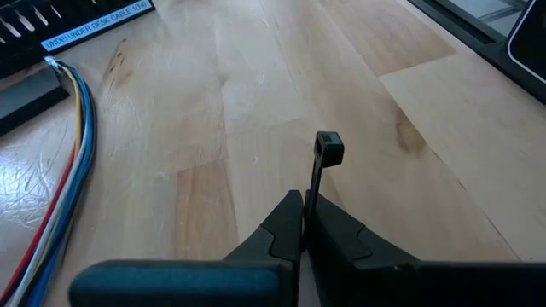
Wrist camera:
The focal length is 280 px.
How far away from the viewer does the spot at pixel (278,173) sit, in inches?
About 5.0 in

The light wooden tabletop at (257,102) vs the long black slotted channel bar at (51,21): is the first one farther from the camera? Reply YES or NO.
NO

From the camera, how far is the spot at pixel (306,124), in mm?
About 142 mm

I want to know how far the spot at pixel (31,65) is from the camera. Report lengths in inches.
About 10.5 in

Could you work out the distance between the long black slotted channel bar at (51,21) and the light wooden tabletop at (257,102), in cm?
About 23.7 cm

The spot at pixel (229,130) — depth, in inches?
About 6.0 in

